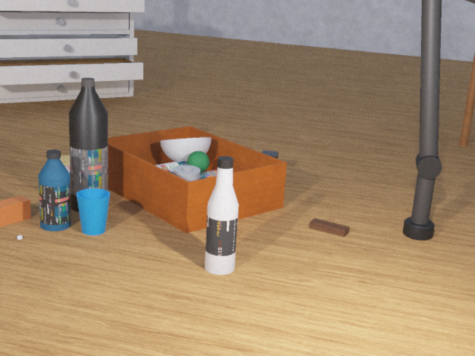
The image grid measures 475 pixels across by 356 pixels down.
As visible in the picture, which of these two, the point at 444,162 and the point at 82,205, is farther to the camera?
the point at 444,162

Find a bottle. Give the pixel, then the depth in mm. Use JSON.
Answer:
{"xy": [54, 193], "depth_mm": 1471}

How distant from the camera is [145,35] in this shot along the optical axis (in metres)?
4.739

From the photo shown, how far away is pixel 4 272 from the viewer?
4.273ft

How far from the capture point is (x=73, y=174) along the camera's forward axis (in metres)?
1.591

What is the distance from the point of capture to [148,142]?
1.879m

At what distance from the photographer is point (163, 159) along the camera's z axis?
1.929m

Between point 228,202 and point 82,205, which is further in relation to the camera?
point 82,205

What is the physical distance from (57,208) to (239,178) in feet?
1.358

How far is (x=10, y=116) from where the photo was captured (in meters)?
2.428

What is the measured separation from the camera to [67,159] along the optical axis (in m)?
1.873

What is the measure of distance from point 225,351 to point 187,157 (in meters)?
0.777

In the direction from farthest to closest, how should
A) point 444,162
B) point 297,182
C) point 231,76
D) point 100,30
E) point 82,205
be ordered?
point 231,76 > point 100,30 > point 444,162 > point 297,182 > point 82,205

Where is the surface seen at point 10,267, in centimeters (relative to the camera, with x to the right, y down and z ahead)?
(-43.9, 17.3, 132.4)

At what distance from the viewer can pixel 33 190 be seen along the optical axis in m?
1.733

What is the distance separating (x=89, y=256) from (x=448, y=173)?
46.37 inches

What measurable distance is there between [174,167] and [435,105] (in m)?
0.659

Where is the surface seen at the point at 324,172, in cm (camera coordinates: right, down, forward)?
(25.7, -1.6, 201.7)
